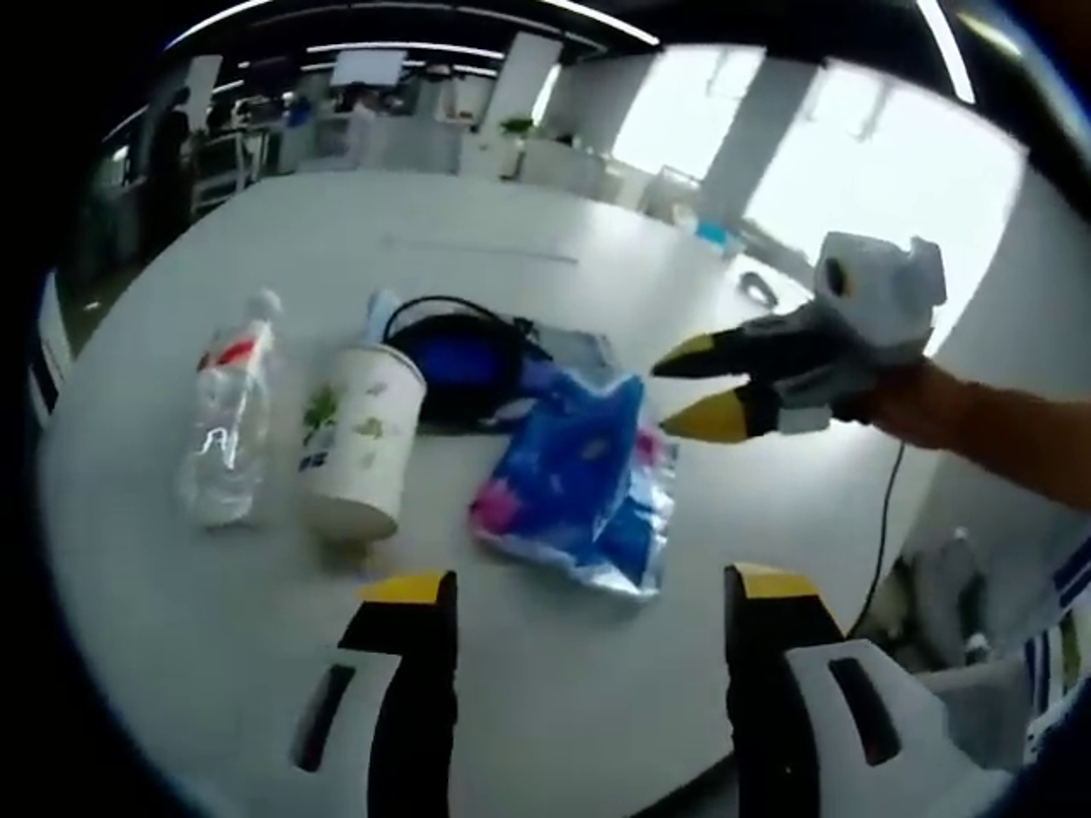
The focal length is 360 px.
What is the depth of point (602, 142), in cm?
348.4
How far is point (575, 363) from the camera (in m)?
0.300
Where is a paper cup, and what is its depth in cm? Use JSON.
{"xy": [362, 413], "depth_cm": 13.7}
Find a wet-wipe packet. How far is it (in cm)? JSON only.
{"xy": [577, 501], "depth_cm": 18.8}
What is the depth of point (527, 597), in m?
0.165
